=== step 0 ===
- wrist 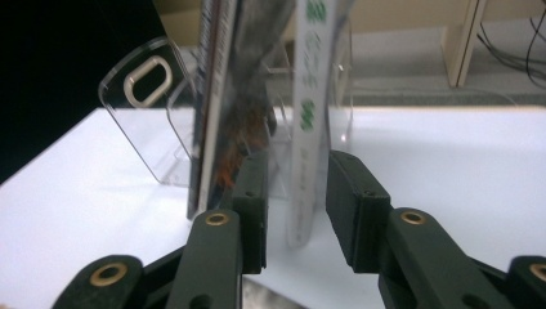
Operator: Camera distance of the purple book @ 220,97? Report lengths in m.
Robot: 0.18
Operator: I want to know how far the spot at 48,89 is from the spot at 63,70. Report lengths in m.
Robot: 0.11
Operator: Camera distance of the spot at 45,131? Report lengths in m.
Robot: 1.24
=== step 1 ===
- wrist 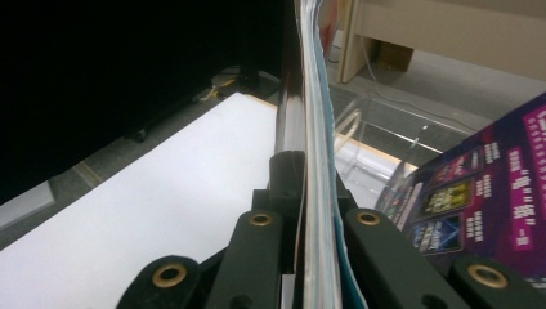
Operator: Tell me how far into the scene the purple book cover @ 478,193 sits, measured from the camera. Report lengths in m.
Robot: 0.24
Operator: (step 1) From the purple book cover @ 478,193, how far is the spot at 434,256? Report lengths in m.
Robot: 0.07
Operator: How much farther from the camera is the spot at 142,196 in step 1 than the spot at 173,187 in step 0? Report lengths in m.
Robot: 0.07
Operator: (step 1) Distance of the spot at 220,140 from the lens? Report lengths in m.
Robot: 0.52
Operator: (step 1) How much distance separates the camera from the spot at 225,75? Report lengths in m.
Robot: 1.73
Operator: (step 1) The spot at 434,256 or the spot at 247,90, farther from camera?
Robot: spot at 247,90
